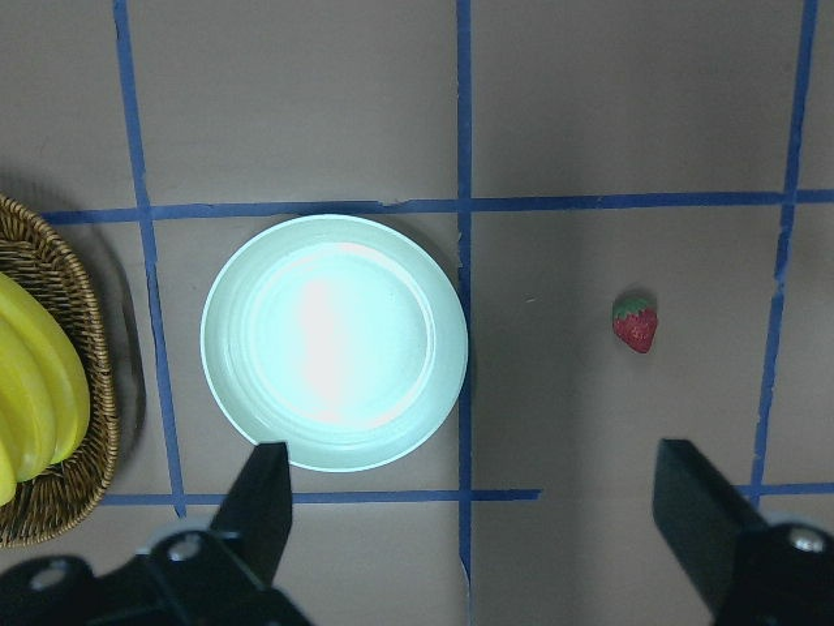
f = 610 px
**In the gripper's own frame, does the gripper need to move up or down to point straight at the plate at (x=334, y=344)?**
You'd move down.

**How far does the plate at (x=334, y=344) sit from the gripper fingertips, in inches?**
Around 12.7 inches to the plate at (x=334, y=344).

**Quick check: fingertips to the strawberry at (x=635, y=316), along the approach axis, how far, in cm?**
Around 28.7 centimeters to go.

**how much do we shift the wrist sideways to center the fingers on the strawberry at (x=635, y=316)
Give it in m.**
Estimate: 0.133 meters right.

